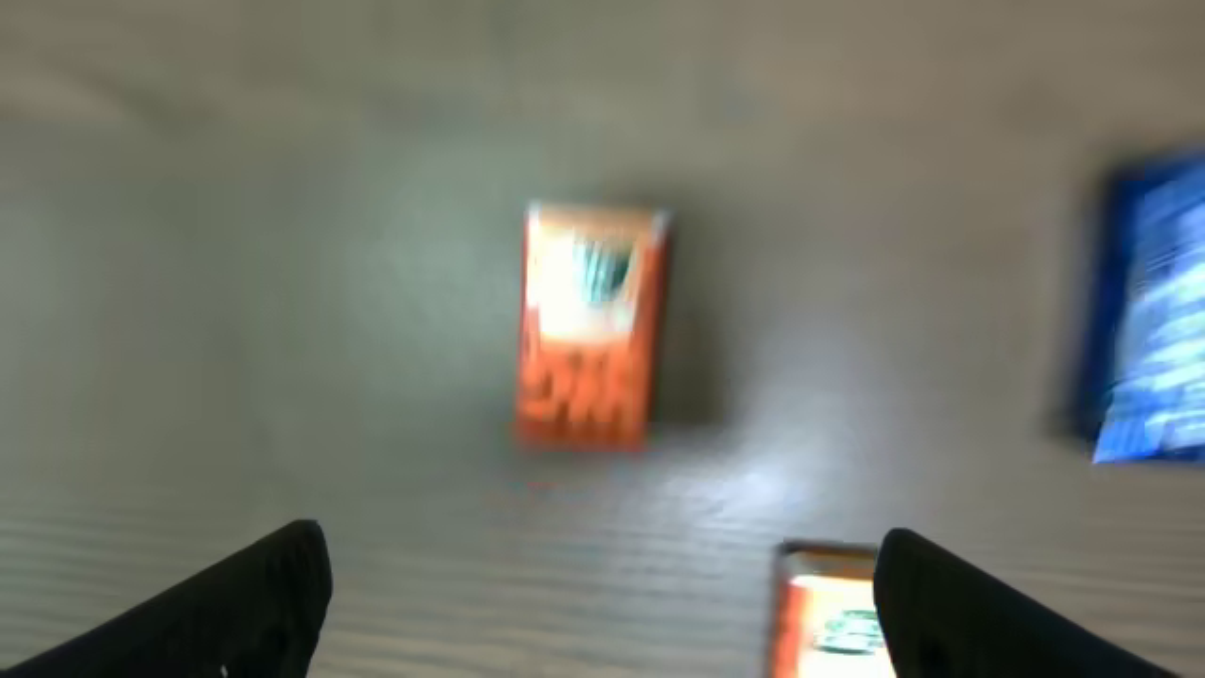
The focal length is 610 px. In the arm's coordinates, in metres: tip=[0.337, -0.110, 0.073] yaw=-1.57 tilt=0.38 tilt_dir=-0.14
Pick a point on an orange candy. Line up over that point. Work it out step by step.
Orange candy: at (601, 321)
Spot straight below the gripper: (592, 443)
Error right in the picture ~ 0.002 m
Error up in the picture ~ 0.035 m
Picture right, in the arm's axes = (cos(yaw), sin(yaw)) = (cos(-1.57), sin(-1.57)) = (0.001, -1.000)
Picture up, in the arm's axes = (-sin(yaw), cos(yaw)) = (1.000, 0.001)
Move = error right * picture right + error up * picture up = 0.002 * (0.001, -1.000) + 0.035 * (1.000, 0.001) = (0.035, -0.002) m
New position = tip + move = (0.337, -0.110) + (0.035, -0.002) = (0.372, -0.112) m
Distance to move = sqrt(0.035**2 + (-0.002)**2) = 0.035 m
Already lined up (within 0.02 m)? 0.035 >= 0.02, so no
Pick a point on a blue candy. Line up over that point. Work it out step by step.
Blue candy: at (1149, 311)
Spot straight below the gripper: (592, 443)
Error right in the picture ~ 0.137 m
Error up in the picture ~ 0.039 m
Picture right, in the arm's axes = (cos(yaw), sin(yaw)) = (cos(-1.57), sin(-1.57)) = (0.001, -1.000)
Picture up, in the arm's axes = (-sin(yaw), cos(yaw)) = (1.000, 0.001)
Move = error right * picture right + error up * picture up = 0.137 * (0.001, -1.000) + 0.039 * (1.000, 0.001) = (0.039, -0.137) m
New position = tip + move = (0.337, -0.110) + (0.039, -0.137) = (0.376, -0.247) m
Distance to move = sqrt(0.039**2 + (-0.137)**2) = 0.142 m
Already lined up (within 0.02 m)? 0.142 >= 0.02, so no
